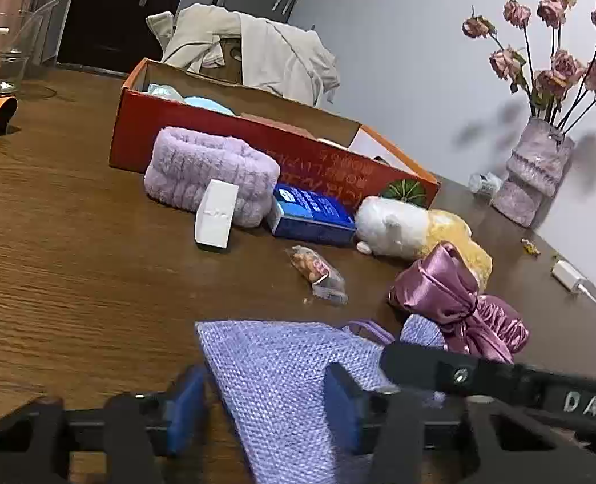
(1) Can you see the red box? (yes/no)
Solution: yes
